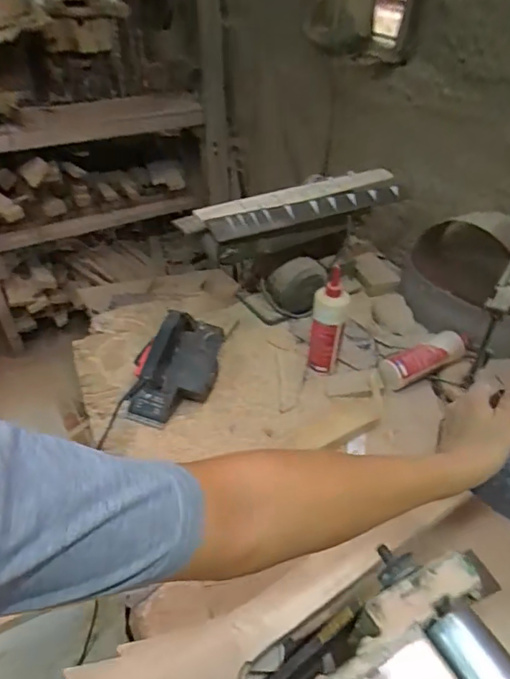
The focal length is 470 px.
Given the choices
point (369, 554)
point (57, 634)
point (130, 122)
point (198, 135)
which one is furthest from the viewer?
point (198, 135)

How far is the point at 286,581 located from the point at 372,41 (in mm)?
1273

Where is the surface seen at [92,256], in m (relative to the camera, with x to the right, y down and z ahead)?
(-0.692, -0.355, 2.031)

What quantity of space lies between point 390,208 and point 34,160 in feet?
3.639

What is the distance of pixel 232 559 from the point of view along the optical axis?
317 mm

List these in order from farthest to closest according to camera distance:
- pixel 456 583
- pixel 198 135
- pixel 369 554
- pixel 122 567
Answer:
pixel 198 135 → pixel 369 554 → pixel 456 583 → pixel 122 567

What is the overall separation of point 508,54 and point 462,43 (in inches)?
4.55

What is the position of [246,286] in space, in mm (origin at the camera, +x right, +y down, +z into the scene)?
(-21, -129, 1144)

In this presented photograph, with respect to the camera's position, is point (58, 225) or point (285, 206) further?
point (58, 225)

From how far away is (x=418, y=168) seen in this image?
1410 mm

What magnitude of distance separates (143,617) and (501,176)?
113.2 centimetres

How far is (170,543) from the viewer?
0.268 metres

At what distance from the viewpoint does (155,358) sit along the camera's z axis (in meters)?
0.840

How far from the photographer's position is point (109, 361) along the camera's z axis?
1.005 meters

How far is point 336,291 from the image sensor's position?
34.25 inches

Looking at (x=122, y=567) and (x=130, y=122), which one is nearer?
(x=122, y=567)

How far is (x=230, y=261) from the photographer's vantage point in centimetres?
89.6

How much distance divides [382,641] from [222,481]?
0.186 m

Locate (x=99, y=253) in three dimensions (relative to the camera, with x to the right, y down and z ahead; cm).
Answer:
(-66.0, -36.7, 202.6)

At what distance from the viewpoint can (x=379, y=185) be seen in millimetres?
1105

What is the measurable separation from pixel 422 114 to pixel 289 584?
1225mm

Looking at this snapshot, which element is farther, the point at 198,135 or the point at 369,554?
the point at 198,135

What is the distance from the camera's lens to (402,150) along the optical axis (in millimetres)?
1414
